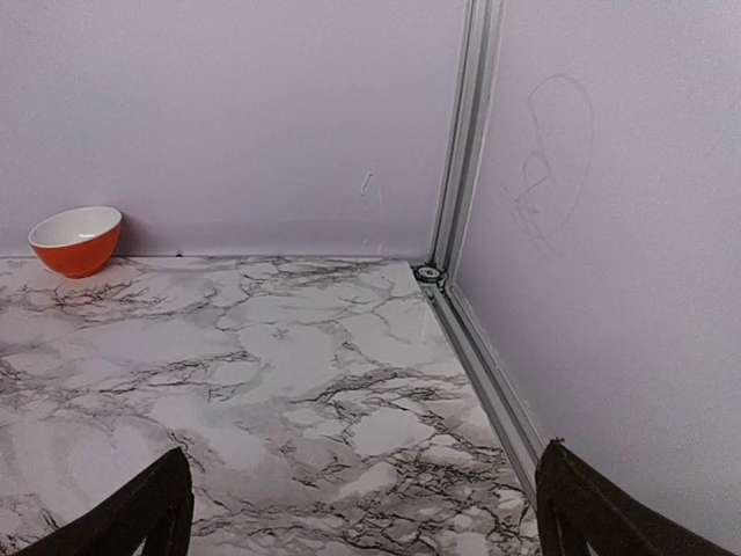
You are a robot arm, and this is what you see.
Along the approach axis only, how far from the fingertips to the orange bowl at 71,254? A rough figure will do.
Answer:
about 10 inches
left or right to line up w/ the orange bowl at 71,254?
Answer:
left
